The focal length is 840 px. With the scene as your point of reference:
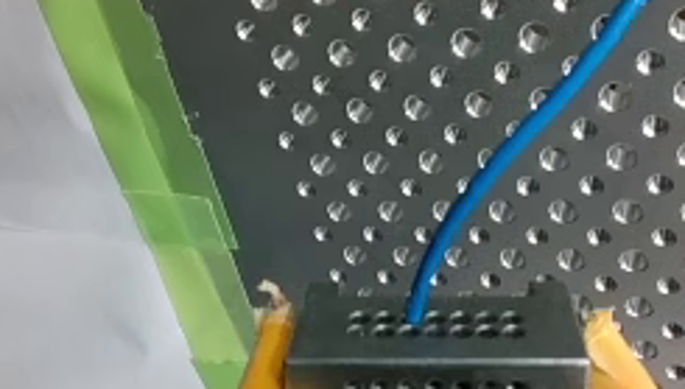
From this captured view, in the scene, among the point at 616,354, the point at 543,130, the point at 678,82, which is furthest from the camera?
the point at 543,130

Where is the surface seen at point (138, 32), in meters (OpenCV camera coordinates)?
(-0.066, -0.053, 0.286)

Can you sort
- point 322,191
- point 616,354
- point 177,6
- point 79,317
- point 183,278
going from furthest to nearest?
point 79,317
point 183,278
point 322,191
point 177,6
point 616,354

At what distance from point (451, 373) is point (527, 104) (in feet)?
0.491

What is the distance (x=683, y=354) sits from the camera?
279mm

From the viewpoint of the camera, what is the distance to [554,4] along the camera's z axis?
8.83 inches

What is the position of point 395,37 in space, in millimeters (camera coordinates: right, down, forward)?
(16, -46, 249)

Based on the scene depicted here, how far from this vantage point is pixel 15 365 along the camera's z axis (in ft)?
1.546

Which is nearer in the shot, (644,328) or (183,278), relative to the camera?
(644,328)

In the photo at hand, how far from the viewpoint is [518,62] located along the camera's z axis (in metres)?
0.238

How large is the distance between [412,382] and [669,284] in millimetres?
185

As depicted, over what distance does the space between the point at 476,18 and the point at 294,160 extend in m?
0.088

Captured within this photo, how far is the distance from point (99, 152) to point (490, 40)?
0.166 metres

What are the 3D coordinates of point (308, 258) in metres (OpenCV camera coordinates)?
(-0.013, 0.024, 0.321)

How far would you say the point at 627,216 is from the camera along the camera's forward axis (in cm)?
25.7

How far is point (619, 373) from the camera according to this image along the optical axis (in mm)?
113

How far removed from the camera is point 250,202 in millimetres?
315

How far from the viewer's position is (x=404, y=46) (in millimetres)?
252

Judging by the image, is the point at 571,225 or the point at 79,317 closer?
the point at 571,225

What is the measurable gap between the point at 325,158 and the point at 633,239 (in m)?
0.106

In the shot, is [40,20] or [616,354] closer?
[616,354]

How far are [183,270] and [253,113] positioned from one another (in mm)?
95

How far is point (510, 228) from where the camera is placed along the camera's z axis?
27.5 cm
